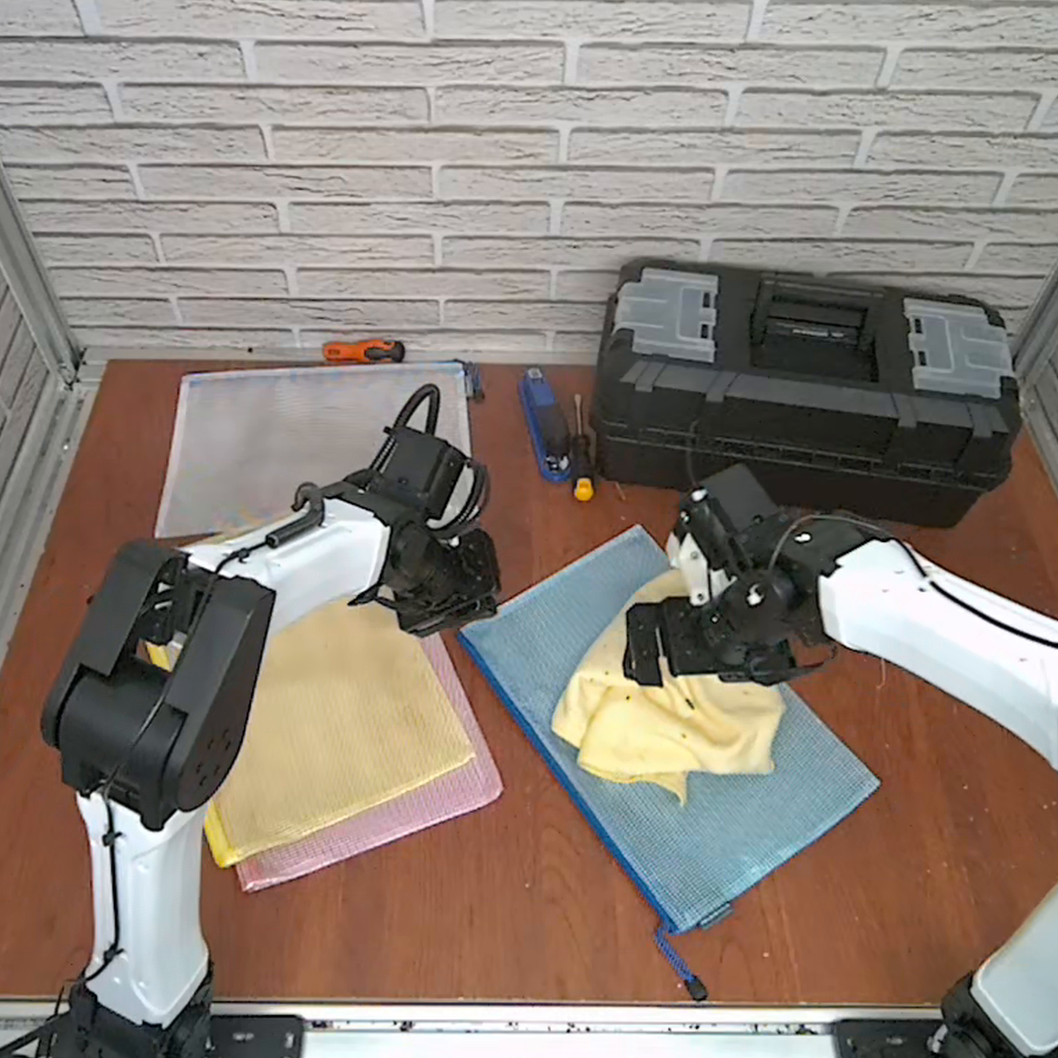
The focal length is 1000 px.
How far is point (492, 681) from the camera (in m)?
0.951
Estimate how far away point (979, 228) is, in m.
1.130
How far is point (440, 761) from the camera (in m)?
0.909
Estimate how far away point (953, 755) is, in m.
0.924
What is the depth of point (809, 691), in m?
0.954
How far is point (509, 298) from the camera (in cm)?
120.6
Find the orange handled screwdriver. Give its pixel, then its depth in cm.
(366, 350), 123.1 cm
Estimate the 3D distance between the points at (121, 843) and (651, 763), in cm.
48.0
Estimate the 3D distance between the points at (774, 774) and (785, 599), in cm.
31.6
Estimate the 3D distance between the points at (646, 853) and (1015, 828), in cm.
32.8
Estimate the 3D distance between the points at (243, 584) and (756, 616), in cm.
34.4
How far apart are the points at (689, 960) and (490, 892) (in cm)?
17.0
